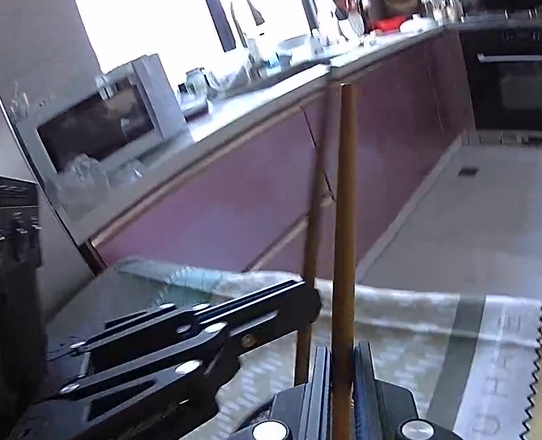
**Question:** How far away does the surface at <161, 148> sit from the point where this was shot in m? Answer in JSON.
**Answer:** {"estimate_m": 0.962}

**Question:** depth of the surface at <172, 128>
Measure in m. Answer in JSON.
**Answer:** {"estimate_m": 1.021}

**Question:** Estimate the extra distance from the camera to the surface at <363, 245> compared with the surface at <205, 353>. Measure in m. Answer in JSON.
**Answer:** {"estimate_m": 1.330}

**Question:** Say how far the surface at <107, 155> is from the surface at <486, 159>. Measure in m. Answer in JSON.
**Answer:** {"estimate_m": 1.946}

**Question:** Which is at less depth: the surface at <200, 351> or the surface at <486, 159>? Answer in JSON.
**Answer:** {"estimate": "surface at <200, 351>"}

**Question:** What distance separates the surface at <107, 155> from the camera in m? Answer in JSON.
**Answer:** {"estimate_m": 0.905}

